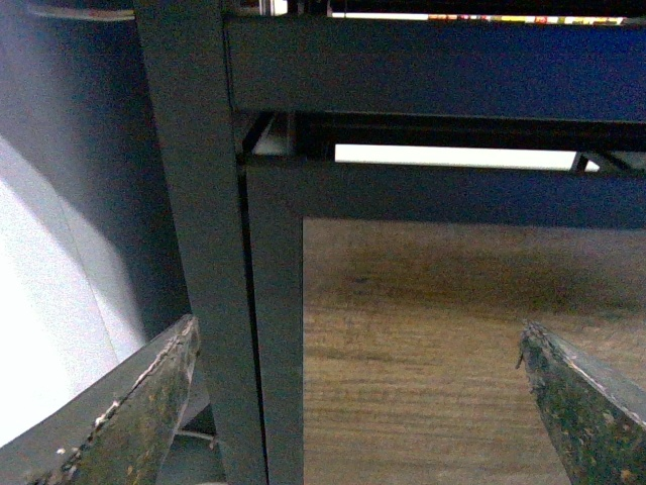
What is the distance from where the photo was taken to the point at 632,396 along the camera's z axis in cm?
7.2

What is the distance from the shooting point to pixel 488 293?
245 mm

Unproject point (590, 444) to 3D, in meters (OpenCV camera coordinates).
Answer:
(0.052, 0.038, 0.077)

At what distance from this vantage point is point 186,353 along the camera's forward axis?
92 mm

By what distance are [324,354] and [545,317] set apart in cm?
14.5

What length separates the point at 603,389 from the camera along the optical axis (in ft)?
0.243

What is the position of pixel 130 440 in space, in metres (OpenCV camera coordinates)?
(-0.035, 0.035, 0.072)

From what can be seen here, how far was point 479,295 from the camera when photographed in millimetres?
246

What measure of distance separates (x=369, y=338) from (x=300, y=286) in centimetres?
6.4

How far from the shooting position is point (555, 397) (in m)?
0.086

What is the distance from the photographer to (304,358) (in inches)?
11.19

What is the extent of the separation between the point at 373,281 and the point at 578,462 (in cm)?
16.8

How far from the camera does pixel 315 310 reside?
0.856 feet

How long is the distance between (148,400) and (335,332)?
200 mm

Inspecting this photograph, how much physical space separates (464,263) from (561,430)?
15.6 centimetres

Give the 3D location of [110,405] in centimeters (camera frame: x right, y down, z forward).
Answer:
(-3.6, 2.7, 6.8)

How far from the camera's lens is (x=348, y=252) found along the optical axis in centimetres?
23.4
